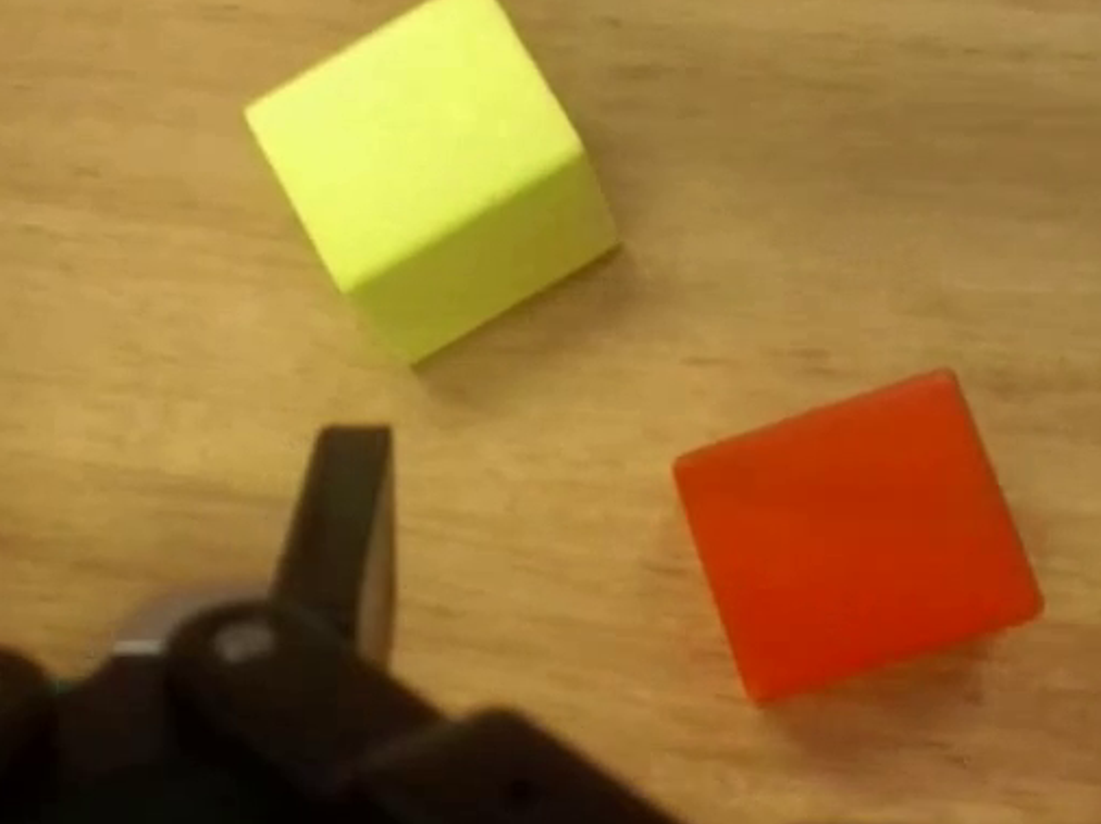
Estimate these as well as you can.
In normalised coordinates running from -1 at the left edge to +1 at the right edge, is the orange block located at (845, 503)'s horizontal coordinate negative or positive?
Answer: positive
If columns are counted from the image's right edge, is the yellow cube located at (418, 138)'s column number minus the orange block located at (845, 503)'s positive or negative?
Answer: positive
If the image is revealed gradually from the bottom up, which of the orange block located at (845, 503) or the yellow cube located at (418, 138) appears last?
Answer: the yellow cube
